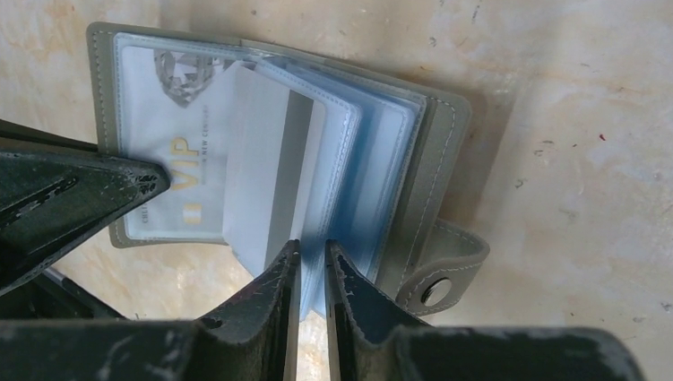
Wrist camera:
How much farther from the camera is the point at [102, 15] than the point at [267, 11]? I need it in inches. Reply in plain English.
The additional distance from the camera to the point at [102, 15], beyond the point at [267, 11], is 2.1 inches.
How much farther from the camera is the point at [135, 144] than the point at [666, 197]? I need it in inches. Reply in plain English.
The additional distance from the camera to the point at [135, 144], beyond the point at [666, 197], is 2.2 inches.
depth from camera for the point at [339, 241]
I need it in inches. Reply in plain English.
In camera coordinates, the point at [339, 241] has a depth of 5.7 inches.
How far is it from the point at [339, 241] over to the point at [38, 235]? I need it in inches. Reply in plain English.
distance from the point at [339, 241] to the point at [38, 235] is roughly 4.9 inches
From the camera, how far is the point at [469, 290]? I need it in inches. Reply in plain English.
From where the picture was taken, the point at [469, 290] is about 5.9 inches away.
